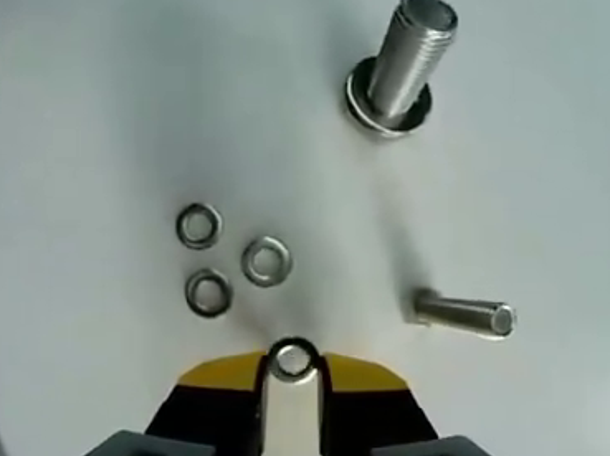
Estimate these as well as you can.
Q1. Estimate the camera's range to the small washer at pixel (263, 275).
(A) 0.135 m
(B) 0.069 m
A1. (A) 0.135 m

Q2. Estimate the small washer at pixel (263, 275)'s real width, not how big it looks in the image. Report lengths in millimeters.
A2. 19 mm

